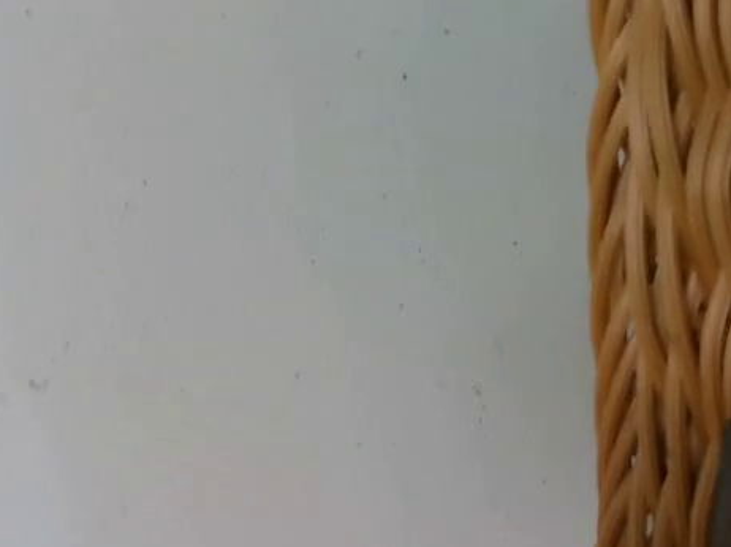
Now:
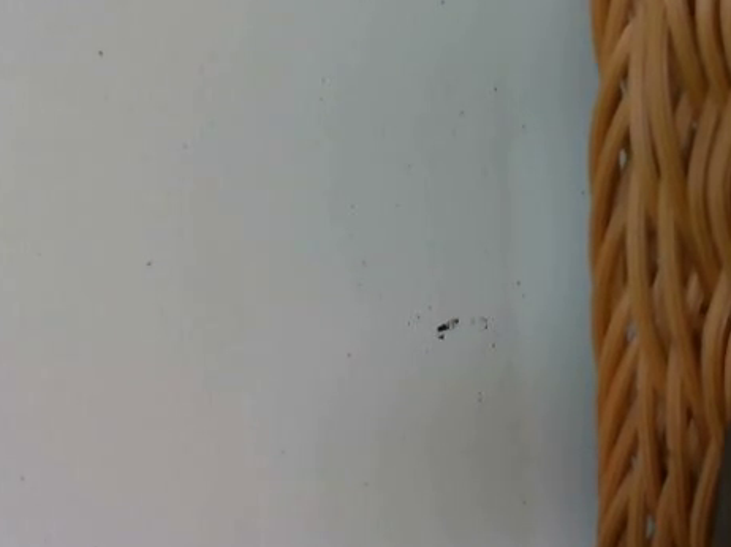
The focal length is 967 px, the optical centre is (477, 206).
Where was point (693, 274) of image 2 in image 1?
moved
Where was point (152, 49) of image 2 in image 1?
out of view
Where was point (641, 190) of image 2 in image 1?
moved
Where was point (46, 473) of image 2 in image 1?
out of view
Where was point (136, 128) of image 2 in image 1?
out of view
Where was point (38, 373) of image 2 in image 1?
out of view
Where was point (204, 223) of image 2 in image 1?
out of view
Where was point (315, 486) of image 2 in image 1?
out of view
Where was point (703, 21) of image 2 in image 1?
moved
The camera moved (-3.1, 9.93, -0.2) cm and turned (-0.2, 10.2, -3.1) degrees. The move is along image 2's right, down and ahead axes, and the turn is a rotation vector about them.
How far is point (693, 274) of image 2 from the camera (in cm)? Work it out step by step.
Same point in image 1: it moved, so can't triangulate
Depth ≈ 14.2 cm
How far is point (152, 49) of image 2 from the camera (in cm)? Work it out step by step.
Same point in image 1: out of view, so can't triangulate
Depth ≈ 19.7 cm
